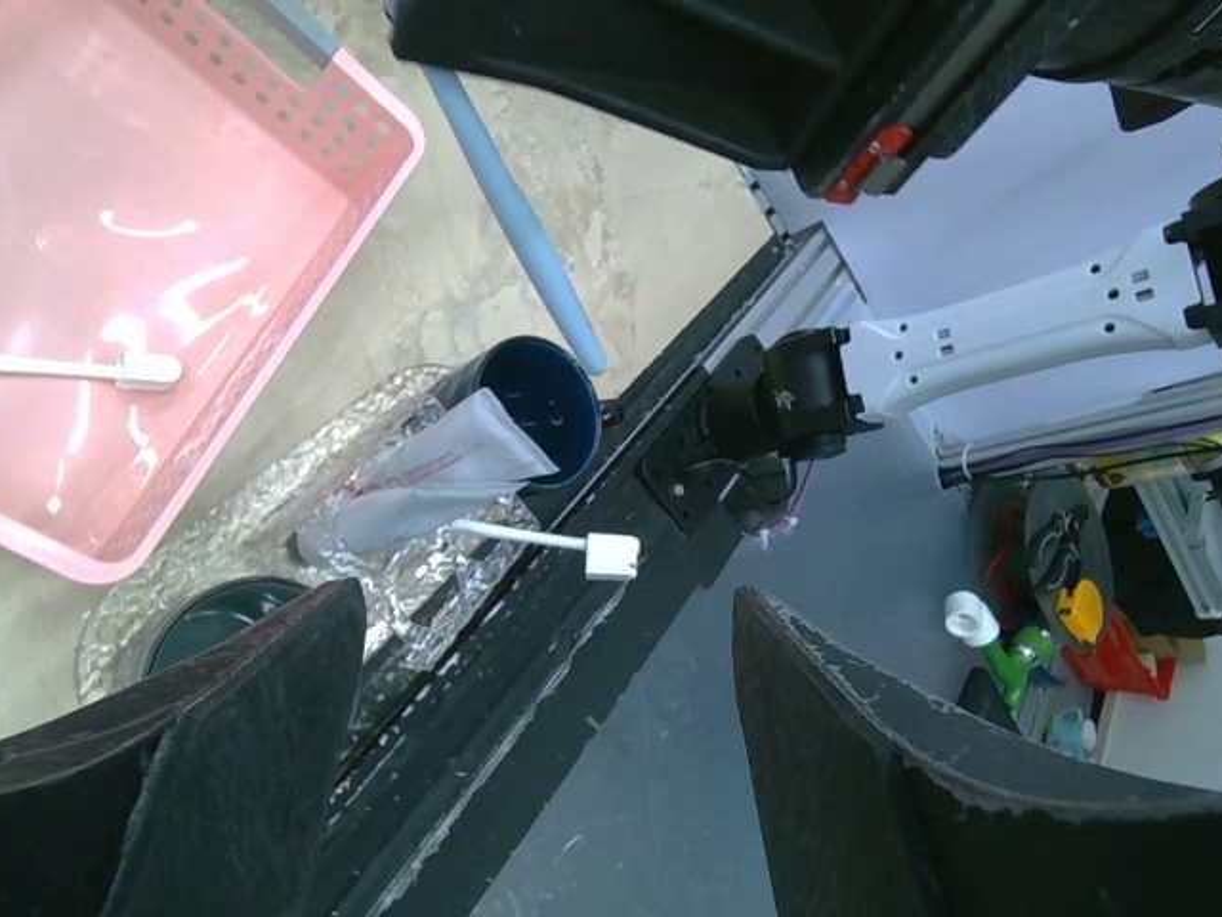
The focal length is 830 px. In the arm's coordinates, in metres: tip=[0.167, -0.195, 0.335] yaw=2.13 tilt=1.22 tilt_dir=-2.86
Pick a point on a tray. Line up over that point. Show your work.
Tray: pixel (84, 180)
Spot straight below the gripper: (159, 665)
Error right in the image ≈ -0.072 m
Error up in the image ≈ 0.239 m
Image right, in the arm's axes = (cos(yaw), sin(yaw)) = (cos(2.13), sin(2.13)) = (-0.531, 0.848)
Image up, in the arm's axes = (-sin(yaw), cos(yaw)) = (-0.848, -0.531)
Move = error right * image right + error up * image up = -0.072 * (-0.531, 0.848) + 0.239 * (-0.848, -0.531) = (-0.164, -0.188) m
New position = tip + move = (0.167, -0.195) + (-0.164, -0.188) = (0.003, -0.383) m
Distance to move = sqrt((-0.164)^2 + (-0.188)^2) = 0.249 m
Lined up already (within 0.02 m)? 0.249 >= 0.02, so no
